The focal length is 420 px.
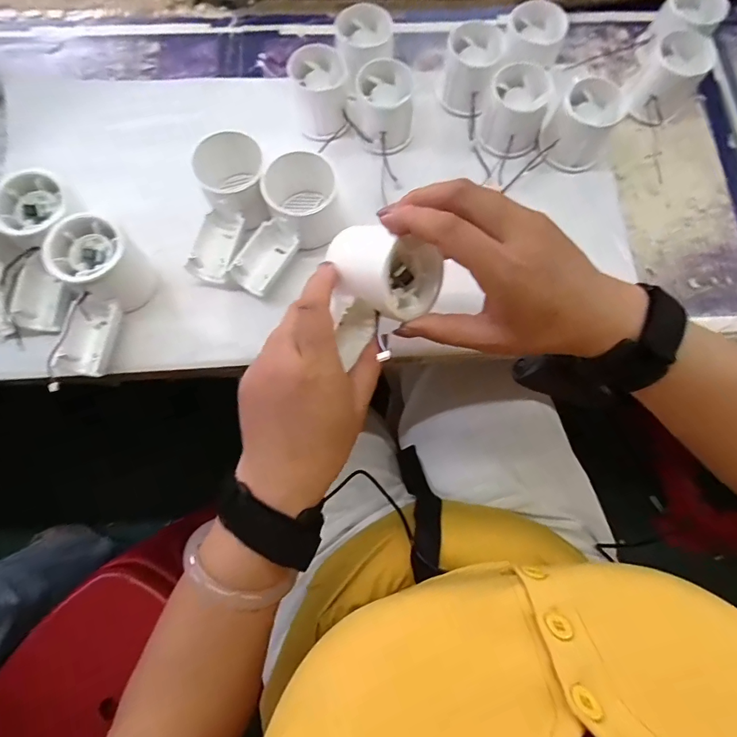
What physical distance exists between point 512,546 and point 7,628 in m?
0.711

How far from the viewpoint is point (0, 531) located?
1.117 metres

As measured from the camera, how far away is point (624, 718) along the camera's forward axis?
0.558ft

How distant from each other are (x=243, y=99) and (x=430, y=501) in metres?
0.420

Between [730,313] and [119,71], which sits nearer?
[730,313]

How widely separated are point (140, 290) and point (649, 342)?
364 millimetres

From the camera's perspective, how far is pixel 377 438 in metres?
0.516

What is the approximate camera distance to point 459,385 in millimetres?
480

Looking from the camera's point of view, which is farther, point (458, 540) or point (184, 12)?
point (184, 12)

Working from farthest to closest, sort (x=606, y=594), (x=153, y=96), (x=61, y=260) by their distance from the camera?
(x=153, y=96) → (x=61, y=260) → (x=606, y=594)

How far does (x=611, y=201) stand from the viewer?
37.7 cm

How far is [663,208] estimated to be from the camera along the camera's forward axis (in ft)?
1.274

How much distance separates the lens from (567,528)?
40.7cm

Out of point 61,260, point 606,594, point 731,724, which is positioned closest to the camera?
point 731,724

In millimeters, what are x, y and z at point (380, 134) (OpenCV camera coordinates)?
(11, -209, 379)

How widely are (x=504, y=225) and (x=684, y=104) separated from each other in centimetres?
33.8

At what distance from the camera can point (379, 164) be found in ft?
1.279

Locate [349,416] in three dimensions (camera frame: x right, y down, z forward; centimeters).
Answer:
(-1.1, 2.8, 25.0)

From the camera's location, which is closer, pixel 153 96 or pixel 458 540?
pixel 458 540

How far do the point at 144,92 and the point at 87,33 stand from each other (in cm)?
9.7

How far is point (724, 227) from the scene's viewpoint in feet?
1.254

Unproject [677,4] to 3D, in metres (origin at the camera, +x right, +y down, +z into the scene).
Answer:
(0.284, -0.334, 0.389)

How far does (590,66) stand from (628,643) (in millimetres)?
499
